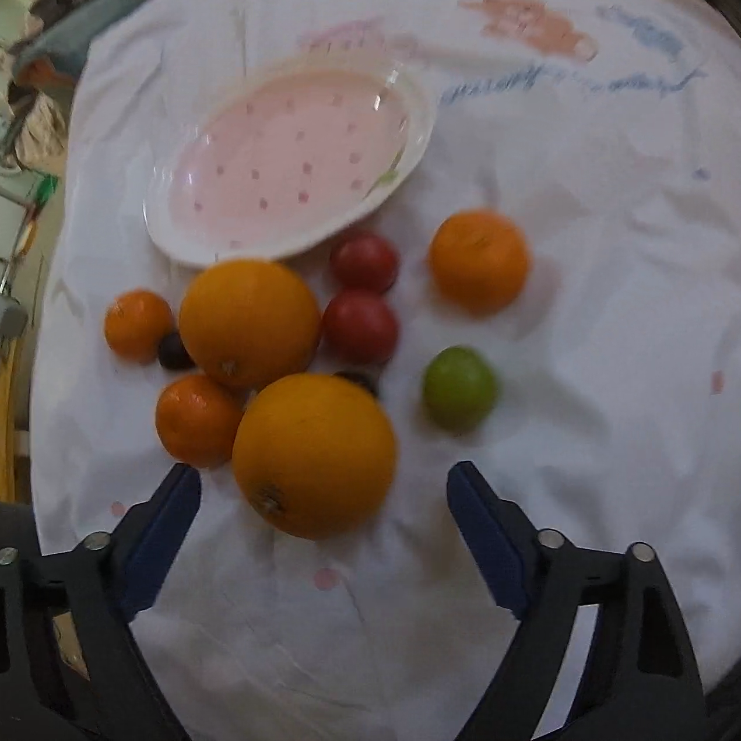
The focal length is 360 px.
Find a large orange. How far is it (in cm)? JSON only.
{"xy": [313, 460], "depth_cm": 9.7}
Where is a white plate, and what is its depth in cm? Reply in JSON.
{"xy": [310, 144], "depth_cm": 20.5}
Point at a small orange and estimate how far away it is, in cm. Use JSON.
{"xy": [478, 255], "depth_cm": 12.3}
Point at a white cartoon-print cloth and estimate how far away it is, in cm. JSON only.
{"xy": [284, 639], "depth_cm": 11.9}
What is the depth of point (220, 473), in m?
0.159
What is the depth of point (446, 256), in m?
0.133
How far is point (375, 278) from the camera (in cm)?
15.3
